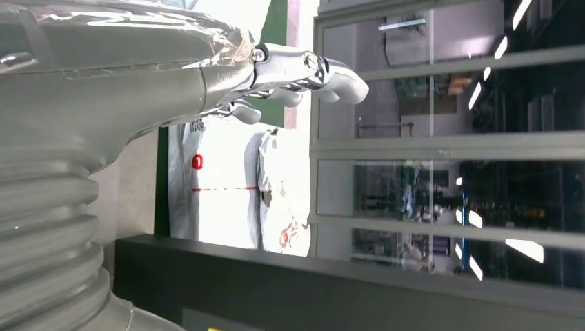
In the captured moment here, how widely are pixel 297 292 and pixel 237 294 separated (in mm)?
51

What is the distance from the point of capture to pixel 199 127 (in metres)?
0.38

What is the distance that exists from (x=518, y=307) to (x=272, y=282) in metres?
0.14

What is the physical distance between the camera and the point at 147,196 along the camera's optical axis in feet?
1.07

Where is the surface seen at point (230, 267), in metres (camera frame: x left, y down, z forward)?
(0.049, 0.081, 0.230)

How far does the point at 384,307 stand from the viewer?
0.18 meters

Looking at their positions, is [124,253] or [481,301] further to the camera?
[124,253]

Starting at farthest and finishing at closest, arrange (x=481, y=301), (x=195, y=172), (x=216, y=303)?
1. (x=195, y=172)
2. (x=216, y=303)
3. (x=481, y=301)

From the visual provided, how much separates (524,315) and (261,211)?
338 mm

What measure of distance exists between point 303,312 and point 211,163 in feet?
0.80

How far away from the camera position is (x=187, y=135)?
1.252ft

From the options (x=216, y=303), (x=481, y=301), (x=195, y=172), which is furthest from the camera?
(x=195, y=172)

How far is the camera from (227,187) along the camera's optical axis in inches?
16.11

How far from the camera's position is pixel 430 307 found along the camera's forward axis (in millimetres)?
169

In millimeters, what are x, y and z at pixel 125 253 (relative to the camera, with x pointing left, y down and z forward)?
(159, 86, 282)

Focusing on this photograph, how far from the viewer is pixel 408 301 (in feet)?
0.57

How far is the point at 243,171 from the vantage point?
43.9 centimetres

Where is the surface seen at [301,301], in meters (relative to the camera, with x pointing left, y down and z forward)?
(-0.006, 0.095, 0.203)

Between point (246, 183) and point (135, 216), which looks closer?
point (135, 216)

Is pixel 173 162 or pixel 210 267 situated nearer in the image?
pixel 210 267

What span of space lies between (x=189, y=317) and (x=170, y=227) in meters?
0.16

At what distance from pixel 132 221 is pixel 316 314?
21.7 cm

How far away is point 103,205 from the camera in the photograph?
0.28 metres
